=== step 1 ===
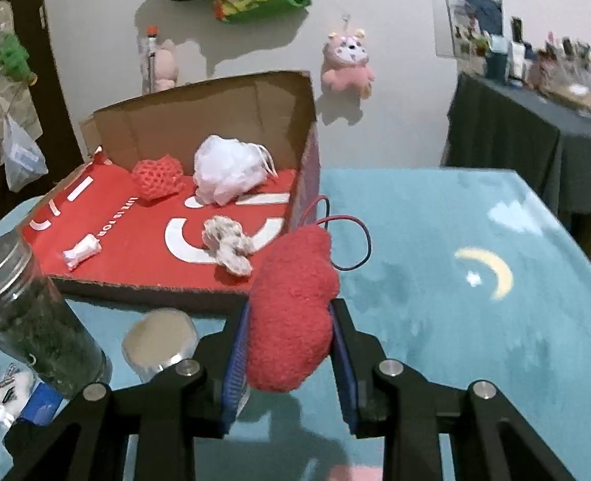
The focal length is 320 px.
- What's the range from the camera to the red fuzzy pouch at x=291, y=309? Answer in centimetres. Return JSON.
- {"value_cm": 10.7}
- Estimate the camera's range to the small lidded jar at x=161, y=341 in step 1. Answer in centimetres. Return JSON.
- {"value_cm": 13.7}
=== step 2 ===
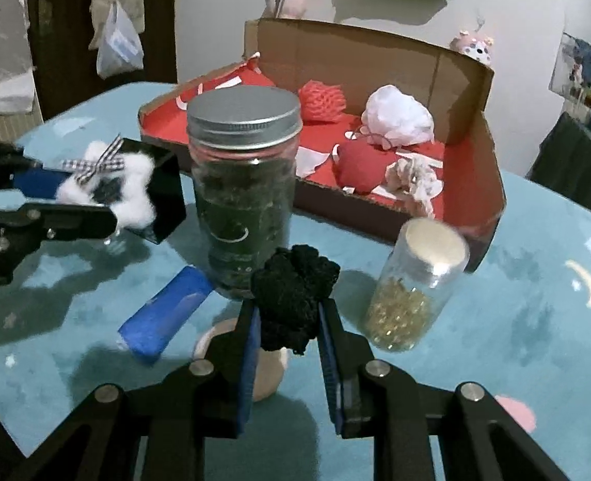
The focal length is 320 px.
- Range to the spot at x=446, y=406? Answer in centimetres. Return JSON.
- {"value_cm": 6.7}
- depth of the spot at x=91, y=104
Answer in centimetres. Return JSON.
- {"value_cm": 47.2}
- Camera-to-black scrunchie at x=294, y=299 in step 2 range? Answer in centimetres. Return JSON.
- {"value_cm": 11.3}
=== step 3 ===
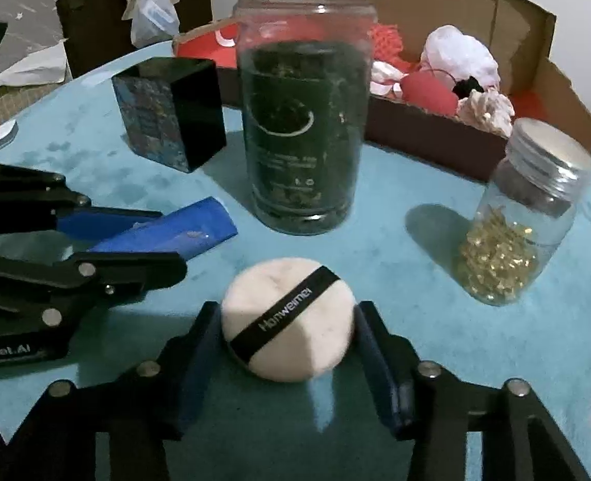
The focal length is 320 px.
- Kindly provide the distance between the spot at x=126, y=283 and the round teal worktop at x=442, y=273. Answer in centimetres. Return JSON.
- {"value_cm": 14.2}
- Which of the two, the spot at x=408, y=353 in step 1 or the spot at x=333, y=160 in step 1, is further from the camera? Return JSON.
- {"value": "spot at x=333, y=160 in step 1"}
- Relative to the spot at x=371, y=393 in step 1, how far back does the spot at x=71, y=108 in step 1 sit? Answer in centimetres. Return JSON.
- {"value_cm": 116.0}
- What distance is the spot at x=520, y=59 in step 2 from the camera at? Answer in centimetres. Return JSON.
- {"value_cm": 80.1}
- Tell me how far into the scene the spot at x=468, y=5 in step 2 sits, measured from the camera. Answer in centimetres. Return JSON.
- {"value_cm": 77.1}
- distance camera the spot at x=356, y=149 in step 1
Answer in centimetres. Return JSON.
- {"value_cm": 123.6}
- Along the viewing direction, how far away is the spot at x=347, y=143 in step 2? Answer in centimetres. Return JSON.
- {"value_cm": 32.3}
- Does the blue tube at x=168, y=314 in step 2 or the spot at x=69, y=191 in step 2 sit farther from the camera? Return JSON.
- {"value": "blue tube at x=168, y=314 in step 2"}
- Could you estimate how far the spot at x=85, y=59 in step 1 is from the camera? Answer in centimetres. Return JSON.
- {"value_cm": 106.9}
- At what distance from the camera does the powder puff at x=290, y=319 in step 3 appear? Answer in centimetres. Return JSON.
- {"value_cm": 11.4}
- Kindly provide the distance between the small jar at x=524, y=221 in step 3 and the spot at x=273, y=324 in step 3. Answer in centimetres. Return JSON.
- {"value_cm": 10.5}
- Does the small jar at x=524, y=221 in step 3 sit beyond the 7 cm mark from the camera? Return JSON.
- {"value": true}
